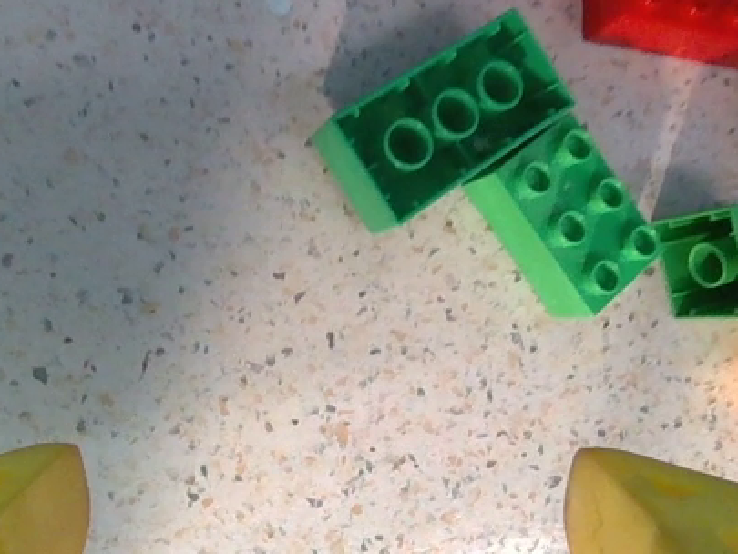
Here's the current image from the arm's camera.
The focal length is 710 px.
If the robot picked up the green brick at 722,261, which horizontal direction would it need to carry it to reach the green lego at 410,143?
left
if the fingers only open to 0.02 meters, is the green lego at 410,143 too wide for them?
yes
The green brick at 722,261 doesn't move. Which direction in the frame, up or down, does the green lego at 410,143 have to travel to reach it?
down
